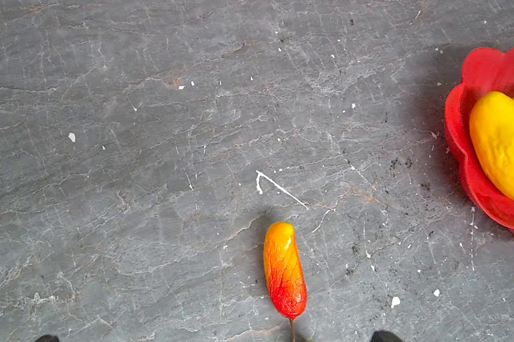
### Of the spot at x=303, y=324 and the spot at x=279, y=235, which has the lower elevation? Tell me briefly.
The spot at x=303, y=324 is lower.

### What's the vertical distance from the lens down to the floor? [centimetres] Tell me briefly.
It's 32.8 centimeters up.

